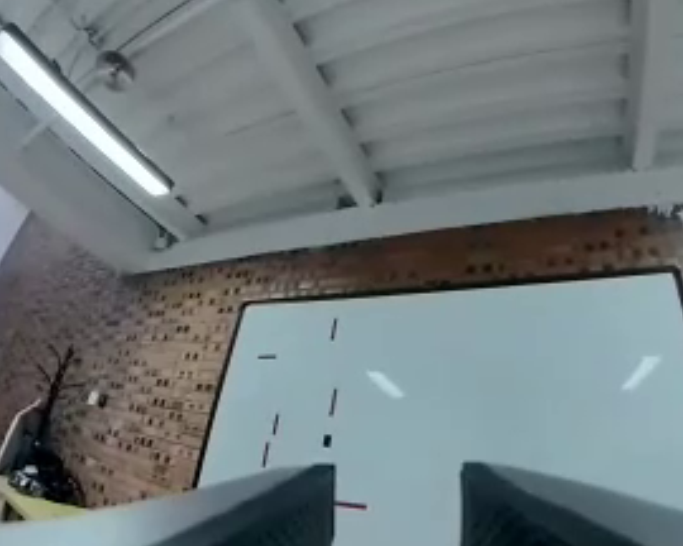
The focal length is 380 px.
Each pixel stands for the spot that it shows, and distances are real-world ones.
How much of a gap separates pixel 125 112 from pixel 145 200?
72.9 cm

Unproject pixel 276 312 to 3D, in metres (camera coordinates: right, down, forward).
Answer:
(-0.192, 0.116, 1.133)

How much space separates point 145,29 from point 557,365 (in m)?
2.24

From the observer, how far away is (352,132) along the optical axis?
205.5 cm

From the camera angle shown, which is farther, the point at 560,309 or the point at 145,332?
the point at 145,332

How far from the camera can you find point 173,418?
2.09 metres

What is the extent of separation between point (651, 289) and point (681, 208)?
3.913 feet

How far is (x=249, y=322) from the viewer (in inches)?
45.72

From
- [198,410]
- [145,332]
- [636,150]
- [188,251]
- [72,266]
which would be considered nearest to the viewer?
[636,150]

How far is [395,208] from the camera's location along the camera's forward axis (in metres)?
2.17

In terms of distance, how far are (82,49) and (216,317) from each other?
5.758 ft

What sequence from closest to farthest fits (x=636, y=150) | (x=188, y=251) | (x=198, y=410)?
(x=636, y=150), (x=198, y=410), (x=188, y=251)

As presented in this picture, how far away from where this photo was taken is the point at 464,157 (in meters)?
2.06

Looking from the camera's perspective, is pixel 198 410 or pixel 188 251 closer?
pixel 198 410

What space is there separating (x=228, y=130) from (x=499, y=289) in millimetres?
1932

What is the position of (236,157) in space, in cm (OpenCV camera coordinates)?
(-68.0, -73.4, 239.3)

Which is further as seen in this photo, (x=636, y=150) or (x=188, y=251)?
(x=188, y=251)

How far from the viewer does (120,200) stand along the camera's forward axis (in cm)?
289.4

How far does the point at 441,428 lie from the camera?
0.74m

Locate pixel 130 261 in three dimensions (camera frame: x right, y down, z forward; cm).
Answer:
(-176.4, -9.6, 304.3)

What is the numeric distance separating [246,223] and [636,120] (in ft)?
8.75

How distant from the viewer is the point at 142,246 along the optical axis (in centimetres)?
305.6

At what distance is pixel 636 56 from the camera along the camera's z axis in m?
1.22
